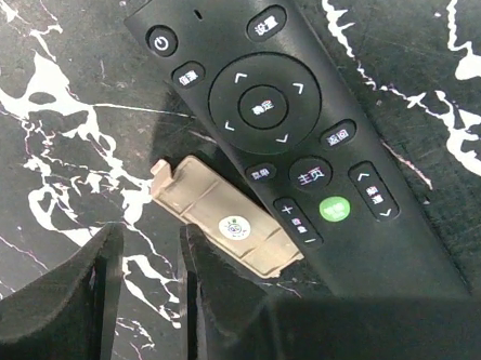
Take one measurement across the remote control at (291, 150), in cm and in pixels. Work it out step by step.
Physical size ≈ 3.7 cm
Opposite edges: (247, 178), (361, 107)
Size in the image = √((361 − 247)² + (178 − 107)²) = 134 px
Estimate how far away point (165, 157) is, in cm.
16.0
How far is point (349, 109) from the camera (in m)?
0.12
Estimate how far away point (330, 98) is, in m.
0.12
